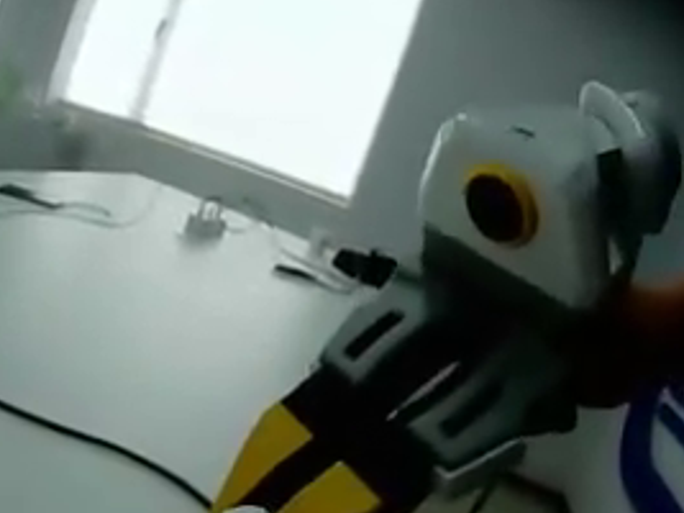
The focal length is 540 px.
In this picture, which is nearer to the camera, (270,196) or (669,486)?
(669,486)

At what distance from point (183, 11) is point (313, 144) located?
3.289 feet

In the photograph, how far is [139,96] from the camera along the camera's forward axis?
2618 millimetres

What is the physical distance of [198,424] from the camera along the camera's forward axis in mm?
539

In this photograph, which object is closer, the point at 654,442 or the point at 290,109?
the point at 654,442

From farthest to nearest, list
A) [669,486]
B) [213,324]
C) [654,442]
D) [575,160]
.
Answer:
[654,442], [669,486], [213,324], [575,160]

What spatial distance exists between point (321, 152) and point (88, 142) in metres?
1.263

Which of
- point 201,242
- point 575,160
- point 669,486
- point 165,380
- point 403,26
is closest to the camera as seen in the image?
point 575,160

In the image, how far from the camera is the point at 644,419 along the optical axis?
1.988m

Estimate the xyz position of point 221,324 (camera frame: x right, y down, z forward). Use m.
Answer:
(-0.193, 0.108, 0.851)

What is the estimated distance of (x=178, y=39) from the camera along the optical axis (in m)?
2.557

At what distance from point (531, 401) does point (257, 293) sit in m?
0.982

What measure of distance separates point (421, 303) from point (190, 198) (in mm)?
1917

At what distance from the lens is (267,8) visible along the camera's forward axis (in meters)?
2.465

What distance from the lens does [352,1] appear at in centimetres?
239.5

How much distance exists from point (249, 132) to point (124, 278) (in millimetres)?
1793

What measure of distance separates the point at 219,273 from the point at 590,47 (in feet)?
6.667

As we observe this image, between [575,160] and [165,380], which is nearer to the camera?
[575,160]

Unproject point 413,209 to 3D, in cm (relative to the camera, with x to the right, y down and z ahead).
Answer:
(32.4, -21.4, 242.0)

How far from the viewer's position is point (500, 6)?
7.366 ft

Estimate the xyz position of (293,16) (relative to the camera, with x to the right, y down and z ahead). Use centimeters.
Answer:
(-19.3, -116.6, 245.1)

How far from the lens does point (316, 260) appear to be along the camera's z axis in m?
1.725

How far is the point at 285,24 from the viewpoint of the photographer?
2463mm
